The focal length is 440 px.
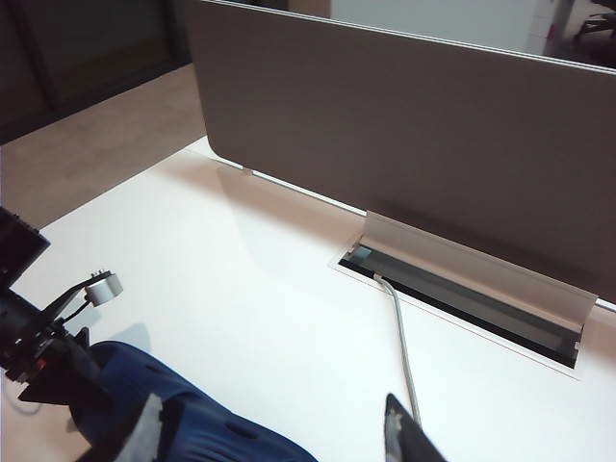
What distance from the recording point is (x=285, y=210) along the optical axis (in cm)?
87.6

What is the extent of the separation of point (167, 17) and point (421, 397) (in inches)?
135.87

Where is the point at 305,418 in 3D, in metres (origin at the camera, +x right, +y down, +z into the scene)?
(-0.010, 0.235, 0.547)

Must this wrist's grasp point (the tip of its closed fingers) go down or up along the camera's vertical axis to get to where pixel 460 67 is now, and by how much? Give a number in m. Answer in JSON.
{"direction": "up", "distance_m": 0.250}

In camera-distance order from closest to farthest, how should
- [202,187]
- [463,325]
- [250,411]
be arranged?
[250,411], [463,325], [202,187]

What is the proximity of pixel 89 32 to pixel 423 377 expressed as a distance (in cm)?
313.2

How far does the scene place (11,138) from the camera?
2600mm

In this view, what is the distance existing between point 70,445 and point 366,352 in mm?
385

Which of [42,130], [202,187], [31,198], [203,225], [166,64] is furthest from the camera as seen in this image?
[166,64]

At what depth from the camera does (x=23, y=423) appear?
1.782ft

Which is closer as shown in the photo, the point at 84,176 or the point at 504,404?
the point at 504,404

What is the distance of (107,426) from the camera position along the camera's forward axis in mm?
472

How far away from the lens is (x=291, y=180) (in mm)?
901

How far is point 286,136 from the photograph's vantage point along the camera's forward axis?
0.834 m

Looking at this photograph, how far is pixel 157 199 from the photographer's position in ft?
2.956

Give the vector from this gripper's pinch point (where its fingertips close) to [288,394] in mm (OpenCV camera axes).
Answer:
(-24, 177, 475)

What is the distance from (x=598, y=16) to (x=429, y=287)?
324.8cm

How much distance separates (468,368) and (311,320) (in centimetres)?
22.9

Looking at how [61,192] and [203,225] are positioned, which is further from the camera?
[61,192]

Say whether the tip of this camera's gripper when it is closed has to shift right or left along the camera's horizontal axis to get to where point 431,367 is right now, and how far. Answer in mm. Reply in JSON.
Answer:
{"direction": "right", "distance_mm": 171}

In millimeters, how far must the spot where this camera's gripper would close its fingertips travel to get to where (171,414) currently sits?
402

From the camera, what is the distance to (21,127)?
2630mm

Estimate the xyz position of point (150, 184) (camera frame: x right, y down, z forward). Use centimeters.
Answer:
(-35.1, -9.8, 94.5)

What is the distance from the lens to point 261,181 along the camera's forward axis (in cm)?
95.7

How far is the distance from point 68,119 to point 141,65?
0.728m

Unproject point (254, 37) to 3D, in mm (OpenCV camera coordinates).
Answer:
(-99, -324, 739)

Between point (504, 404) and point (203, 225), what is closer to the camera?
point (504, 404)
